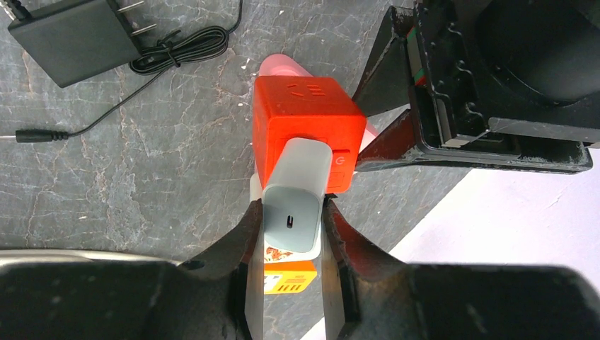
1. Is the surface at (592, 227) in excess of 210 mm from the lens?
Yep
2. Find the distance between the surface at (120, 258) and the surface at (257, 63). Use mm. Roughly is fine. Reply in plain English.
230 mm
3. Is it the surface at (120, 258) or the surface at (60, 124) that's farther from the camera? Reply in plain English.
Looks like the surface at (120, 258).
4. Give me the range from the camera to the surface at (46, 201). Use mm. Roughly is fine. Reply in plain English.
235 mm or so.
